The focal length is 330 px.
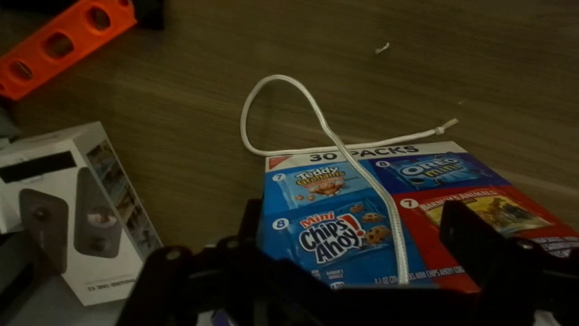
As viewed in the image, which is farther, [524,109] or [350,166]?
[524,109]

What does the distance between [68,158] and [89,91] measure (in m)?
0.086

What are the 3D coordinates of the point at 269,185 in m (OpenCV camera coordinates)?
(-0.023, 0.023, 0.359)

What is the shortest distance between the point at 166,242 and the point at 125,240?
90 mm

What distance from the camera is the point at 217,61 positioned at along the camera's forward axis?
14.86 inches

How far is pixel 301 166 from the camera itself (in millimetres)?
386

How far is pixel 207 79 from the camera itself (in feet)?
1.270

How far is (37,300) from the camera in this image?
0.478 m

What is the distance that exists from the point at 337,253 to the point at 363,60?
227mm

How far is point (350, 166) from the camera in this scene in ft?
1.216

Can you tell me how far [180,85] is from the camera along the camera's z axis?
390 mm

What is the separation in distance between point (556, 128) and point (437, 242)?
29.6 cm

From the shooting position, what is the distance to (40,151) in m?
0.356

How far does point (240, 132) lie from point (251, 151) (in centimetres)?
2.9

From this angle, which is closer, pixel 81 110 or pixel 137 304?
pixel 137 304

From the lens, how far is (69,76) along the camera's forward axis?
382 millimetres

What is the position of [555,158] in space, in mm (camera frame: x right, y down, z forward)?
(348, -9, 438)

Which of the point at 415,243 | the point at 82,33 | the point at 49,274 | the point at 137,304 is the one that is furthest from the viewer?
the point at 49,274

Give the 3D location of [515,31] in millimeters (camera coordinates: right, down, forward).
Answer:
(246, -146, 364)

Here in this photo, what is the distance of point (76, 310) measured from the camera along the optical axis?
1.585 ft

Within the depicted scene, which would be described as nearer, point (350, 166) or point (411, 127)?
point (350, 166)

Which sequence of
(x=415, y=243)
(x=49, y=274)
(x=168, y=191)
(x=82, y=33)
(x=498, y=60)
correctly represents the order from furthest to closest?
(x=49, y=274) > (x=168, y=191) > (x=498, y=60) > (x=82, y=33) > (x=415, y=243)

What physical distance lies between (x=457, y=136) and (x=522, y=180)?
0.126m
